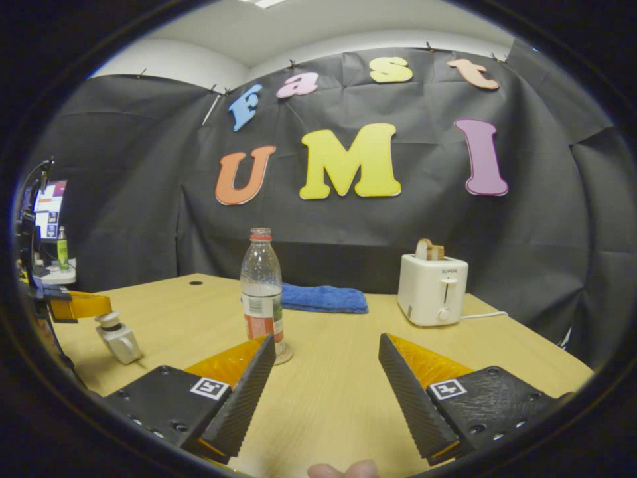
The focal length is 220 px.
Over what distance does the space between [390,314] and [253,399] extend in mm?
489

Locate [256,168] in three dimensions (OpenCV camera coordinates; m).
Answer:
(-0.273, -0.357, 0.902)

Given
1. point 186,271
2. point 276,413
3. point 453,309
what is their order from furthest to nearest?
point 186,271
point 453,309
point 276,413

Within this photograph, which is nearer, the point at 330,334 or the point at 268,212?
the point at 330,334

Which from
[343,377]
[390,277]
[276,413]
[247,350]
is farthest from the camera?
[390,277]

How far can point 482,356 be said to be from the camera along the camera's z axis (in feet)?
0.784

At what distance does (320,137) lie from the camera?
2.609 ft

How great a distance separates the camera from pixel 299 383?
0.223 metres

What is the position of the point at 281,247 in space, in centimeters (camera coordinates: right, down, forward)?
(-14.1, 3.6, 81.6)

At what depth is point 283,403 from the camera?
0.582 feet

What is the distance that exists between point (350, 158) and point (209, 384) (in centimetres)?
80.8

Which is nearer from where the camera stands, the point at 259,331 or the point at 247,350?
the point at 247,350

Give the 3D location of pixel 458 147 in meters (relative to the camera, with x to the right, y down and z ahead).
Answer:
(0.478, -0.379, 0.585)

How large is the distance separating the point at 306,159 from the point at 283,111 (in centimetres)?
38.1

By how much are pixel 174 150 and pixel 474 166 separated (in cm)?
142.5

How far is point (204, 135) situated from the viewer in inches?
43.16

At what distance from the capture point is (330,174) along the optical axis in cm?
76.9

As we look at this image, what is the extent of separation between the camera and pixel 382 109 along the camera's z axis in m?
0.706

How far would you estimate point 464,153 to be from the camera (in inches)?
22.73

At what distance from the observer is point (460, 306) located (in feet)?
1.252

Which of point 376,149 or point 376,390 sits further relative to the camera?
point 376,149

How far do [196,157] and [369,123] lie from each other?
0.985 metres

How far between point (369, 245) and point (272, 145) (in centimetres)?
66.0
